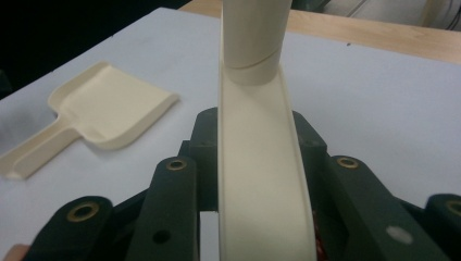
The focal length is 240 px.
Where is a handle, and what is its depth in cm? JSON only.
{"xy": [23, 160], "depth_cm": 24.1}
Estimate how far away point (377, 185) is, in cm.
6.3
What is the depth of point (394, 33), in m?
0.321
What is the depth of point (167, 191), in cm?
6.3
